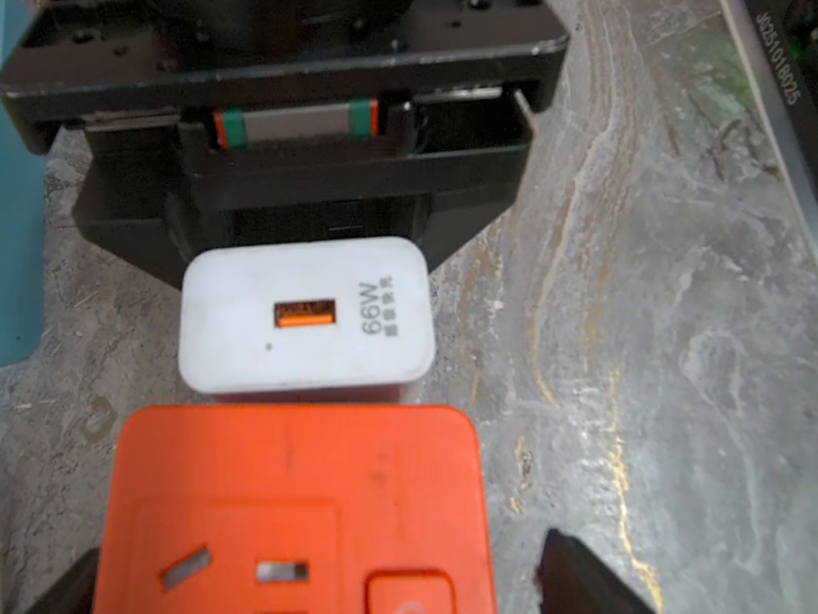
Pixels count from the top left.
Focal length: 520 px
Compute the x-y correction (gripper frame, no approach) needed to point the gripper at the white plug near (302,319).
left: 0.6 cm / up: 3.6 cm

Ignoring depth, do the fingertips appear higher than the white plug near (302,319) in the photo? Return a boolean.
false

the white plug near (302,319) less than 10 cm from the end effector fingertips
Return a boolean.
true

